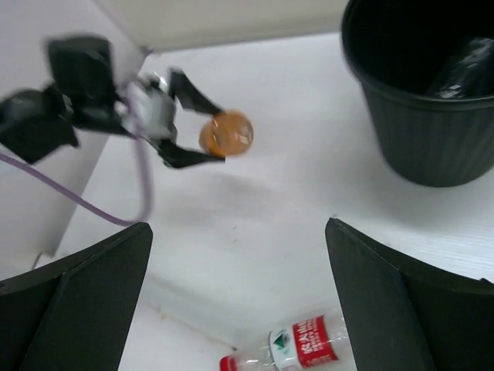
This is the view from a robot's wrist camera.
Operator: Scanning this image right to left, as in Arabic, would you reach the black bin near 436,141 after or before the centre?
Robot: Before
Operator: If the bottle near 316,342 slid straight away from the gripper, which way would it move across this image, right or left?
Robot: Right
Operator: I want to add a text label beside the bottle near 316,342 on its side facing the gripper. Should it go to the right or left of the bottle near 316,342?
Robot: Left
